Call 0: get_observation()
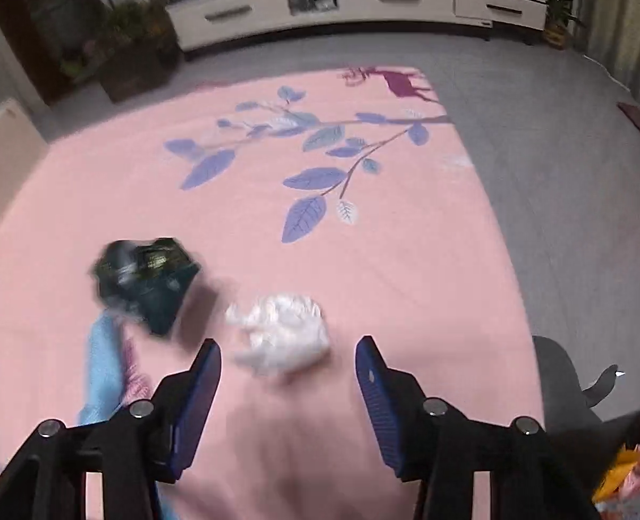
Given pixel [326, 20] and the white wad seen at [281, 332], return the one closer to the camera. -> the white wad seen at [281, 332]
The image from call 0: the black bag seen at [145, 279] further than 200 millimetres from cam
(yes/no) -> no
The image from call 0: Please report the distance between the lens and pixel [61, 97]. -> 1877 millimetres
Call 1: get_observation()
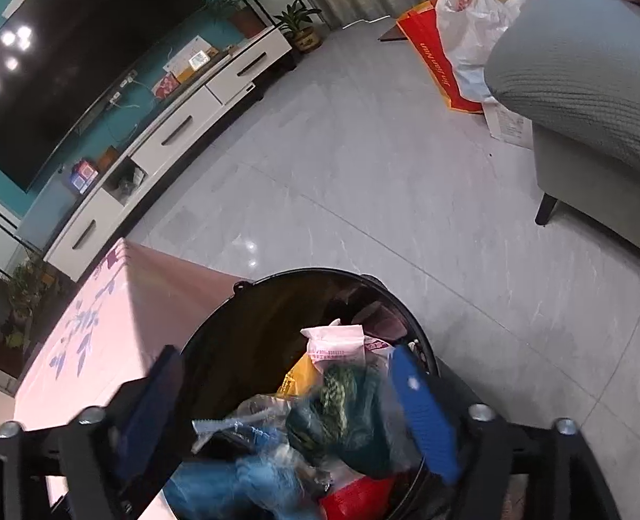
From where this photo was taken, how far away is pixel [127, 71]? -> 1532 millimetres
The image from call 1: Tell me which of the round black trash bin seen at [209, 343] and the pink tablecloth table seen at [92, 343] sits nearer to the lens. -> the round black trash bin
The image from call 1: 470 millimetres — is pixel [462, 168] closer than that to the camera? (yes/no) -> no
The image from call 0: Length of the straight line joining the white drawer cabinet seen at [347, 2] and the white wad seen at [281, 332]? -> 1707 millimetres
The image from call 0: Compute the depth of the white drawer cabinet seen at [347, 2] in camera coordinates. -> 1244 millimetres
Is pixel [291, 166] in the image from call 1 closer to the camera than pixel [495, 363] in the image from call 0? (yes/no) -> no
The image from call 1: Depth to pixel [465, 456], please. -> 63 millimetres
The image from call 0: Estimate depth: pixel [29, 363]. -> 186 millimetres
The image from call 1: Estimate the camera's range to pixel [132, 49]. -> 1476 millimetres
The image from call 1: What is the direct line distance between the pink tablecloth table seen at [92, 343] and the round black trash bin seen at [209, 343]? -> 272 millimetres
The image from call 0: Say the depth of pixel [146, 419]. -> 67 millimetres
